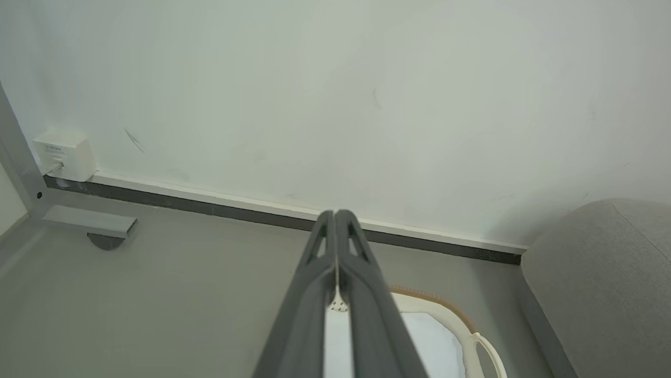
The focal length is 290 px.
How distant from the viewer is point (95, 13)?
0.467m

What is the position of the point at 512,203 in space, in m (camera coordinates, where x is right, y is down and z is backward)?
(0.426, 0.036, -0.692)

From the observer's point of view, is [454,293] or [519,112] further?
[454,293]

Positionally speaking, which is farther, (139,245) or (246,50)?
(139,245)

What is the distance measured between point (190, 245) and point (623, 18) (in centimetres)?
92.1

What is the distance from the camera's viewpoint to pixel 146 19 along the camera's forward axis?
0.474 meters

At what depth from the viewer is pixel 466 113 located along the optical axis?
56.4cm

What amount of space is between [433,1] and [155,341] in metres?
0.726

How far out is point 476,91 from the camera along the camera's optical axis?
0.538 meters

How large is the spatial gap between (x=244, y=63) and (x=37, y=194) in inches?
18.14

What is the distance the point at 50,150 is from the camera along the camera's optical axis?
56.4 cm

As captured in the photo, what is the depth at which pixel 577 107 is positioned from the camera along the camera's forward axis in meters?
0.552

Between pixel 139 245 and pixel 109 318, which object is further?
pixel 139 245

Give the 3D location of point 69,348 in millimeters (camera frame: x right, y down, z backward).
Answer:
(-433, 259, -431)

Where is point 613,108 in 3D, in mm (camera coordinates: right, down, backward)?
(543, -157, -551)

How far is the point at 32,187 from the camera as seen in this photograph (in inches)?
19.27

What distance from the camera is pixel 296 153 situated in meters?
0.619

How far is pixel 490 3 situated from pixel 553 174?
401 millimetres

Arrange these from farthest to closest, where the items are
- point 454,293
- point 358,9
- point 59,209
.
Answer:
point 454,293, point 59,209, point 358,9

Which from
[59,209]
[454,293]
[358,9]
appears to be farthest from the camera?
[454,293]

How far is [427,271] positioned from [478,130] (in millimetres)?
357

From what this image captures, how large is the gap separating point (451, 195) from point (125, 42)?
0.724 meters

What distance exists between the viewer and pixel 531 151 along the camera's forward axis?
1.999 feet
